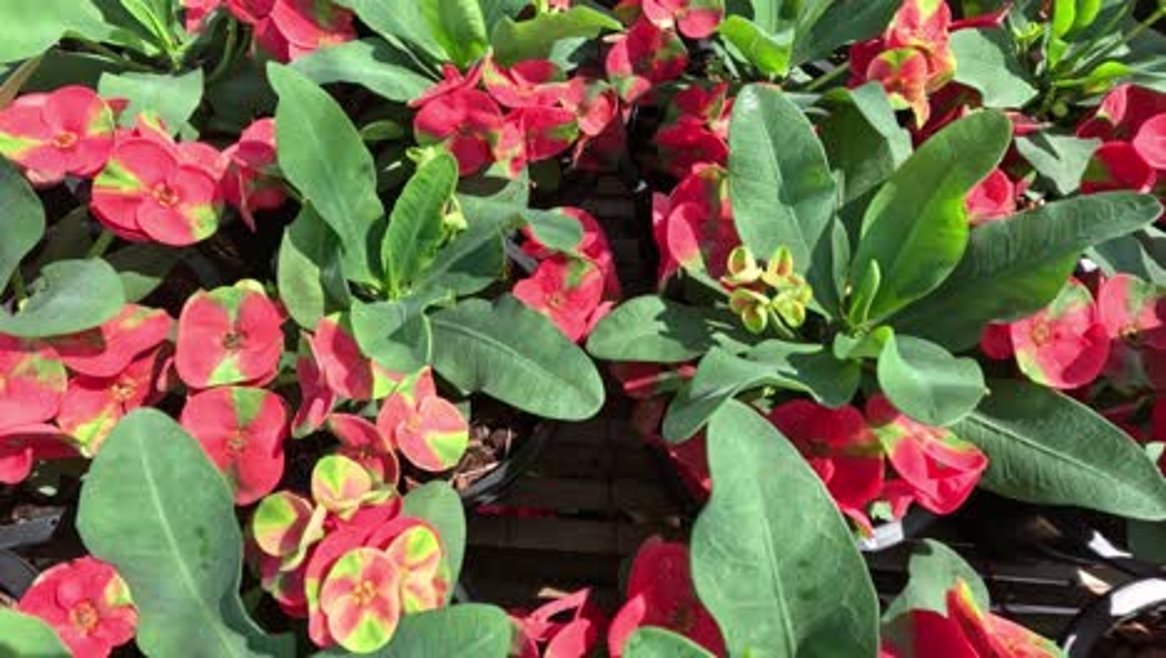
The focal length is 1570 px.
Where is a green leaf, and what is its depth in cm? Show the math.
Position in the image: (1020, 265)
Opposite edges: (903, 332), (1142, 195)
Apparent size = √((1142 − 903)² + (332 − 195)²) = 275 px
Actual size ≈ 11.6 cm
Distance from the camera = focal length × actual size / apparent size = 1570 × 11.6 / 275 = 66.2 cm
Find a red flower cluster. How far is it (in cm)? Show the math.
Position in the image: (875, 444)
Opposite edges: (771, 419), (975, 484)
Apparent size = √((975 − 771)² + (484 − 419)²) = 214 px
Actual size ≈ 8.8 cm
Distance from the camera = focal length × actual size / apparent size = 1570 × 8.8 / 214 = 64.6 cm
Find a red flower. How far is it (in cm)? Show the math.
Position in the image: (155, 195)
Opposite edges: (98, 175), (218, 215)
Apparent size = √((218 − 98)² + (215 − 175)²) = 126 px
Actual size ≈ 5.5 cm
Distance from the camera = focal length × actual size / apparent size = 1570 × 5.5 / 126 = 68.5 cm
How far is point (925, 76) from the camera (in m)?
0.719
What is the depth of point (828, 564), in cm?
58.2
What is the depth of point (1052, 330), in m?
0.673
